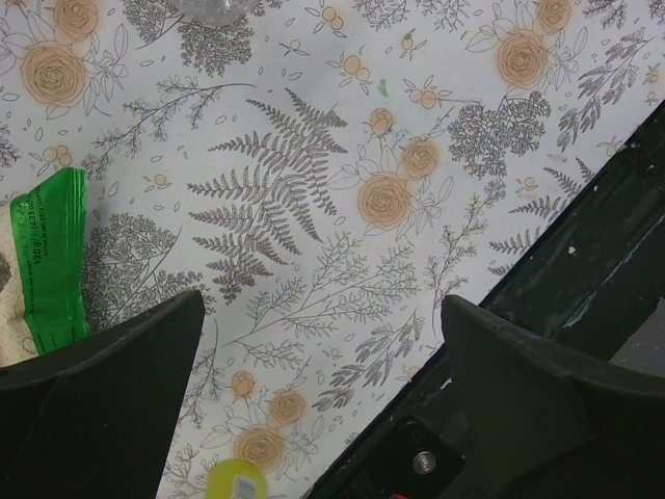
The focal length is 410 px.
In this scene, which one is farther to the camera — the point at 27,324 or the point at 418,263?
the point at 418,263

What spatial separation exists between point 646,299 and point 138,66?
1.430 ft

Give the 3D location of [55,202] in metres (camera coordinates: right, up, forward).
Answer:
(-0.153, 0.029, 0.230)

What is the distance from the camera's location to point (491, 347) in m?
0.11

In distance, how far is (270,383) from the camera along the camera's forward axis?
311 mm

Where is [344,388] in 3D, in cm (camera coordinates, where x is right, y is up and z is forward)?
(1.6, -10.6, 31.9)

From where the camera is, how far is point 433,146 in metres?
0.30

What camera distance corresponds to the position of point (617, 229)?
1.091ft

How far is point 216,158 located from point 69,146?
97 mm

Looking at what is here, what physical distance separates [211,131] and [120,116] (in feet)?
0.20

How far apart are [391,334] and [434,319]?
3.7cm

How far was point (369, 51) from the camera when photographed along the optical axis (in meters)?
0.28

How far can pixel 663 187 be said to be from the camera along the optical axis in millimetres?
332

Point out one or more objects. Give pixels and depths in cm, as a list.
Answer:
- green packet (47, 261): 22.3 cm

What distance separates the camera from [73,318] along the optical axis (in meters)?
0.24

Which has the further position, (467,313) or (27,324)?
(27,324)

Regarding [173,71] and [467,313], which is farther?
[173,71]

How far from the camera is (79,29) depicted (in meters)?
0.26
